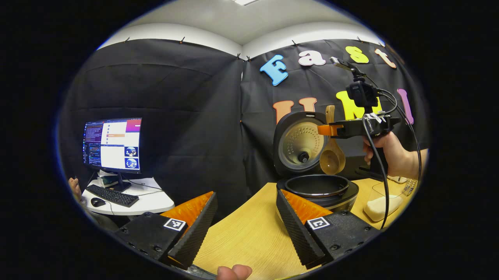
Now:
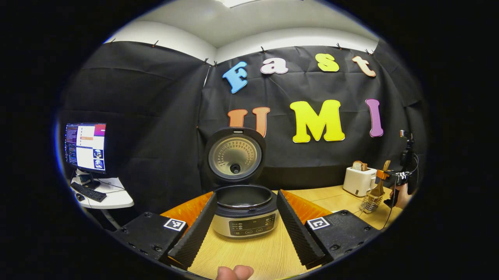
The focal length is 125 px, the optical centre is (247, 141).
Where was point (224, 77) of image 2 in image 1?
[262, 71]
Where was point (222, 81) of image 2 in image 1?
[260, 74]
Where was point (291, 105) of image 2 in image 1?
[337, 95]
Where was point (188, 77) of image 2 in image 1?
[224, 72]
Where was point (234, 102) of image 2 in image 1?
[278, 94]
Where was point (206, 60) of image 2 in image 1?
[238, 56]
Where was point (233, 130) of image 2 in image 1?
[305, 114]
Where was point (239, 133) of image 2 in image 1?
[311, 118]
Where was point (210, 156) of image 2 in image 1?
[280, 144]
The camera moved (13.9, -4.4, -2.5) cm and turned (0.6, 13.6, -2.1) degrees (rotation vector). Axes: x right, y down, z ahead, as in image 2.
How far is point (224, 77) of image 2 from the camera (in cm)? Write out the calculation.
In image 1: (262, 71)
Lens distortion: too large to triangulate
Estimated depth ≈ 98.9 cm
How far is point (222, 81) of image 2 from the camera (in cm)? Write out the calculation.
In image 1: (260, 74)
Lens distortion: too large to triangulate
Estimated depth ≈ 99.5 cm
